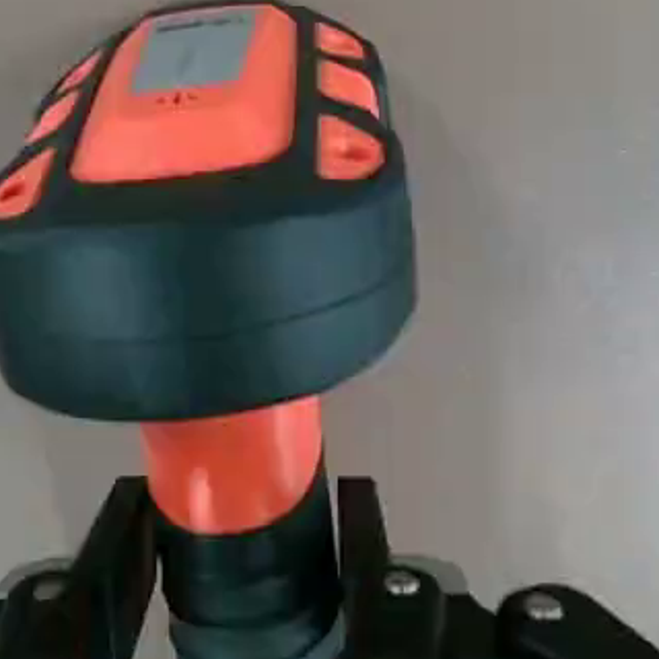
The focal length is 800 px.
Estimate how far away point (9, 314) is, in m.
0.107
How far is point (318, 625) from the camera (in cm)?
13.5
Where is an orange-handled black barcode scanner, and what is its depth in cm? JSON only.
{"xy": [190, 244], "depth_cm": 10.2}
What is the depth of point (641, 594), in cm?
20.5
